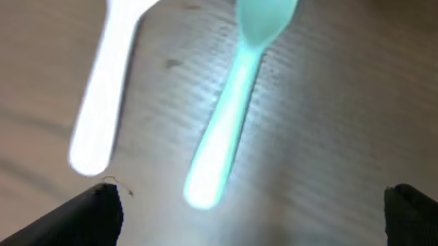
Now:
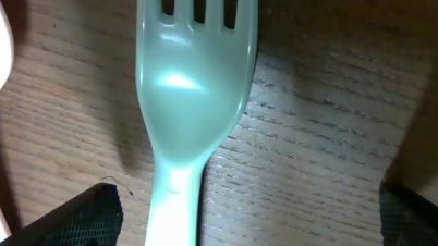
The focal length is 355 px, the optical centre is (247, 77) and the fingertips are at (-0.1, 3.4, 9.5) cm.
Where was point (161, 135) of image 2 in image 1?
[248, 25]
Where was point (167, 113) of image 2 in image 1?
[251, 14]
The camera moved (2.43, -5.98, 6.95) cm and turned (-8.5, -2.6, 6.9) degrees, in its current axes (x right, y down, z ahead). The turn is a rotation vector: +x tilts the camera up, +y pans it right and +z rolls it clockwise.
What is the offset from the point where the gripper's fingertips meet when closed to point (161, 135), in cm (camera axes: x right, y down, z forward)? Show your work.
In image 1: (248, 25)
Lens distortion: small
Without the rotation = (248, 25) rotated by (8.5, 2.6, -6.9) degrees = (255, -31)
Shift in y = -31 - 135 = -166 px
Pixels from centre = -31 - 77 = -108 px
Depth = (focal length * move down - pixels from centre * move ahead) / shift = (355 * (-5.98) - (-108) * 6.95) / (-166) = (-2122.9 - (-750.6)) / (-166) = -1372.3 / (-166) = 8.3 cm
Right of the camera = (x - centre x) * depth / focal length = (161 - 247) * 8.3 / 355 = -2.0 cm
Down from the camera = (y - centre y) * depth / focal length = (135 - 77) * 8.3 / 355 = 1.4 cm
From the fingertips = (right, down, depth) - fingertips = (-2.0, 1.4, 8.3) - (-0.1, 3.4, 9.5) = (-1.9, -2.0, -1.2) cm
Between the fingers? no
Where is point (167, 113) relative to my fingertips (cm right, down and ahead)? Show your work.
In image 1: (251, 14)
Lens distortion: small
Without the rotation = (251, 14) rotated by (8.5, 2.6, -6.9) degrees = (256, -43)
Shift in y = -43 - 113 = -156 px
Pixels from centre = -43 - 77 = -120 px
Depth = (focal length * move down - pixels from centre * move ahead) / shift = (355 * (-5.98) - (-120) * 6.95) / (-156) = (-2122.9 - (-834)) / (-156) = -1288.9 / (-156) = 8.3 cm
Right of the camera = (x - centre x) * depth / focal length = (167 - 247) * 8.3 / 355 = -1.9 cm
Down from the camera = (y - centre y) * depth / focal length = (113 - 77) * 8.3 / 355 = 0.8 cm
From the fingertips = (right, down, depth) - fingertips = (-1.9, 0.8, 8.3) - (-0.1, 3.4, 9.5) = (-1.8, -2.6, -1.2) cm
Between the fingers? no
